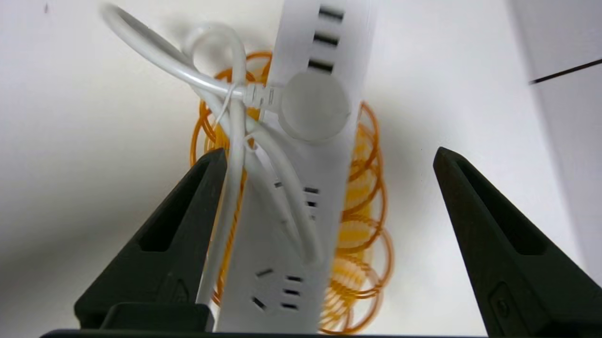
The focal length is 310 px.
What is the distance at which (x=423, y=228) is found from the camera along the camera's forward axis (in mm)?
280

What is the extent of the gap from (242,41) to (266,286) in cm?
18.5

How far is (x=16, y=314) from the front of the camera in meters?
0.194

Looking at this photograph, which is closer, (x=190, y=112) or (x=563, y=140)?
(x=190, y=112)

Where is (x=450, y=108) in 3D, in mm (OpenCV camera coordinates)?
(144, -59, 296)

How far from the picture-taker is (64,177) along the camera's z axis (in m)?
0.202

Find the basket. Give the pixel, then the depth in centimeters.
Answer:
(361, 226), 25.3 centimeters

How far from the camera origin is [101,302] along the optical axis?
0.061m

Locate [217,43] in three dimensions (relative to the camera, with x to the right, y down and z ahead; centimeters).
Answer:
(-6.4, -9.6, 23.5)

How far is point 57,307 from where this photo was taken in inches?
7.84

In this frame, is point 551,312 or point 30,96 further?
point 30,96

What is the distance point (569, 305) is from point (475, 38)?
12.50 inches

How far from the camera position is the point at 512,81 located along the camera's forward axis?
0.316 metres

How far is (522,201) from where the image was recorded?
12.34 inches

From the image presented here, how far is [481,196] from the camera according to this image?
92mm

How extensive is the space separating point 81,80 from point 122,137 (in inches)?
1.80

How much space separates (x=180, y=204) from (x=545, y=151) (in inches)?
14.53

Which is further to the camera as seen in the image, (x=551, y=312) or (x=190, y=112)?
(x=190, y=112)

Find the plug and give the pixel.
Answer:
(314, 107)
